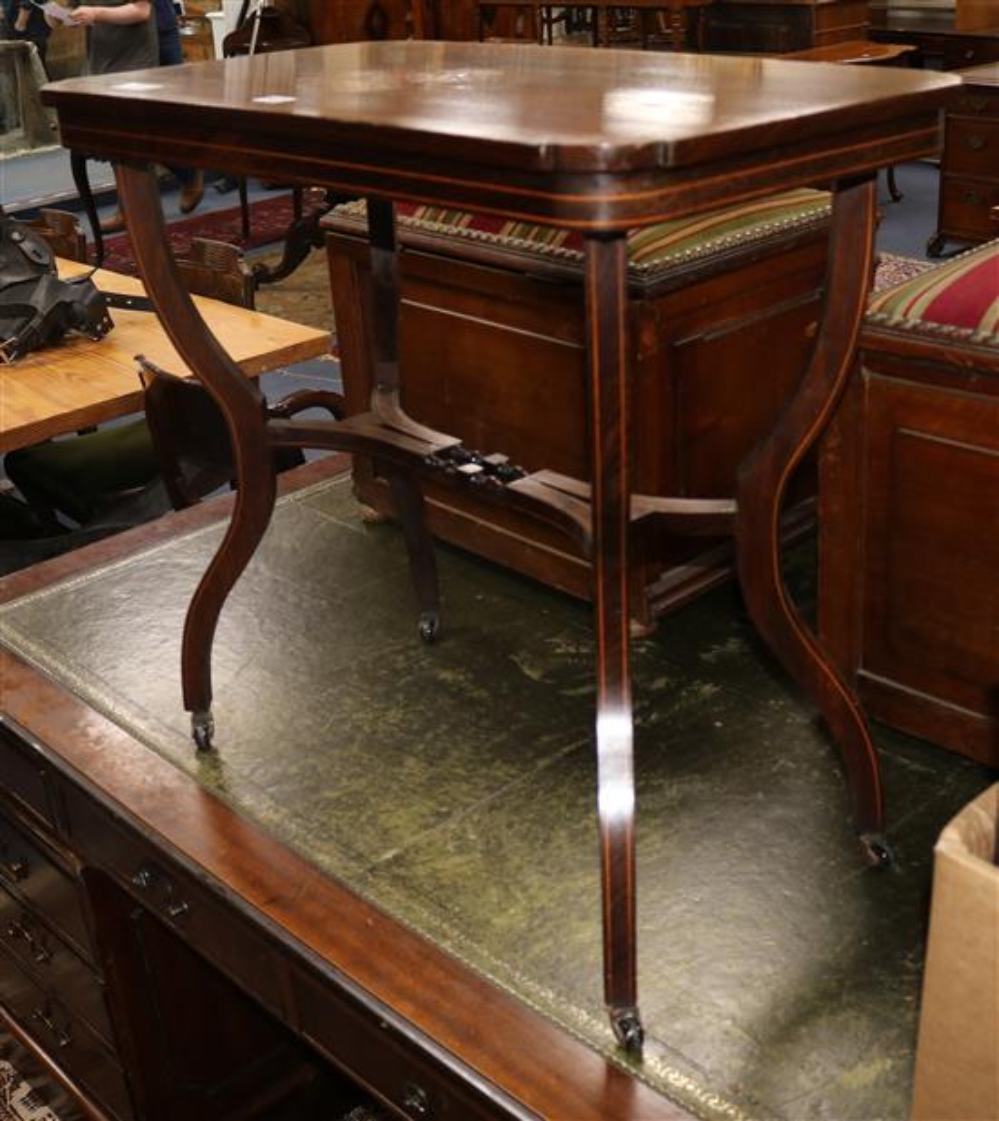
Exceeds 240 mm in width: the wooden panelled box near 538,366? Yes.
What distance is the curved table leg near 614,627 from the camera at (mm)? It's roughly 1951 mm from the lens.
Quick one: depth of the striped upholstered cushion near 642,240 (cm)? It's about 255.5 cm away.
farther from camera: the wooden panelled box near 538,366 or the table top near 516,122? It's the wooden panelled box.
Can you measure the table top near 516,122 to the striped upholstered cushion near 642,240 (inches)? Approximately 27.4 in.
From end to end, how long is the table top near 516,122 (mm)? I make the table top near 516,122 about 753 mm.
